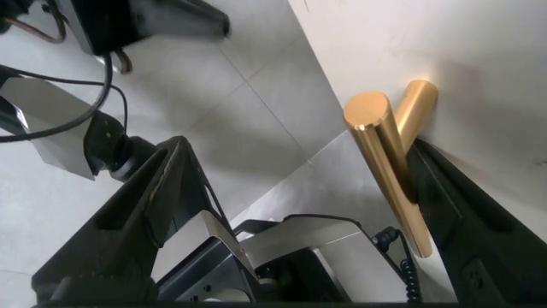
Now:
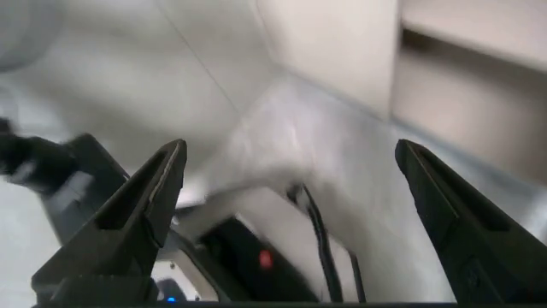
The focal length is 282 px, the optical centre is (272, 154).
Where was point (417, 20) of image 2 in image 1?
out of view
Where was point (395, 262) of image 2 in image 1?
out of view
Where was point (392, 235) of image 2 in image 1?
out of view
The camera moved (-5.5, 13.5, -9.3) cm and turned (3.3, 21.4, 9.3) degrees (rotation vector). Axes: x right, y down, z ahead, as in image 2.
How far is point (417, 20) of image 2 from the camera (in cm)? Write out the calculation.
Match in image 1: out of view, so can't triangulate
Depth by eye ≈ 37.4 cm
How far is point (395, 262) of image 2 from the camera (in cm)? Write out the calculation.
Match in image 1: out of view, so can't triangulate
Depth by eye ≈ 69.3 cm
